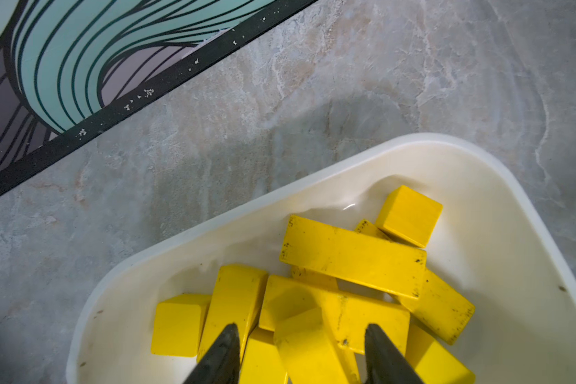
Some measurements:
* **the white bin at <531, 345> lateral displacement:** right by 12.9 centimeters
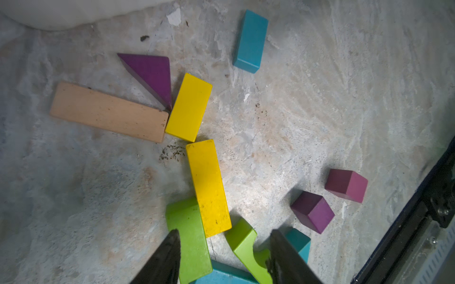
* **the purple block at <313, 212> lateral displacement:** right by 9.9 centimeters
